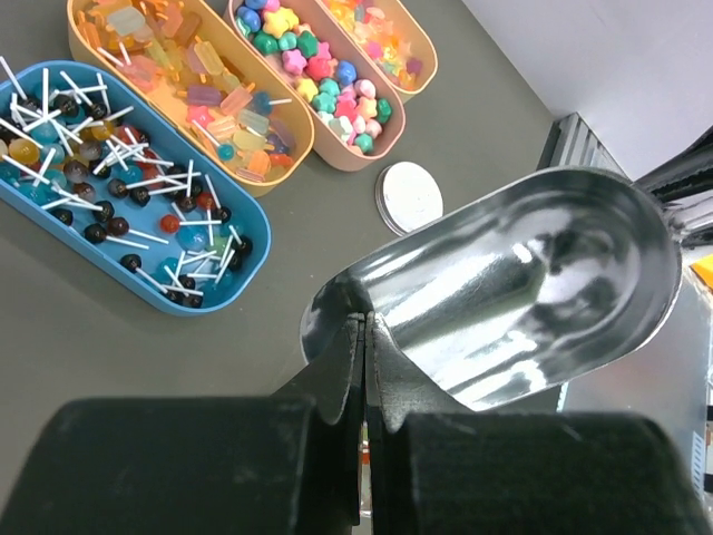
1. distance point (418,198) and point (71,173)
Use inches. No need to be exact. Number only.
13
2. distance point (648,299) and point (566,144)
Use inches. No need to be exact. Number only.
26
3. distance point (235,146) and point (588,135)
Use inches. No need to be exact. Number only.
25
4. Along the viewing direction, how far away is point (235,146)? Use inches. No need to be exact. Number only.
14
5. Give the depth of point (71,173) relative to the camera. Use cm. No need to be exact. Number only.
28
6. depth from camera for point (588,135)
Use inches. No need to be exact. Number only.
29
